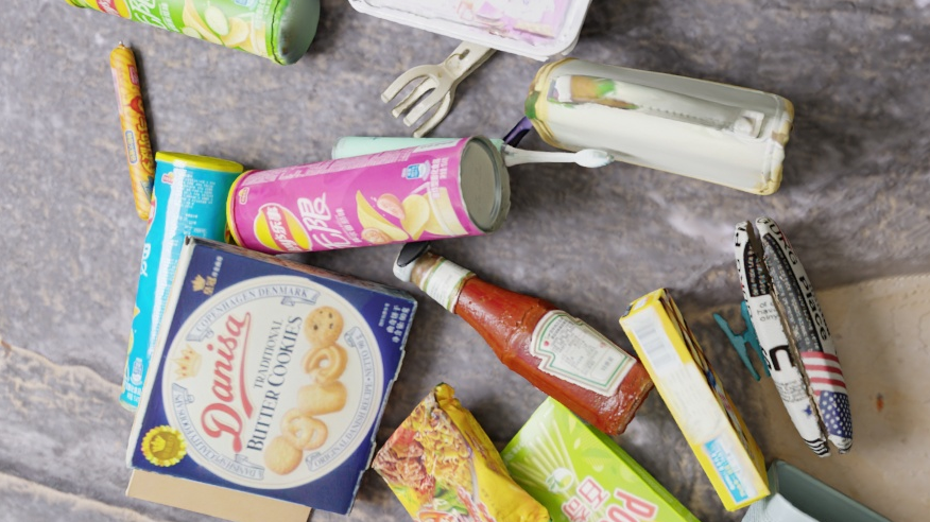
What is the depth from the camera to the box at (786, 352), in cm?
65.3
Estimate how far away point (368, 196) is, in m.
0.682
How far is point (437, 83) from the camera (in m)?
0.734
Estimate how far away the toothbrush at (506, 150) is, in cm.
71.7
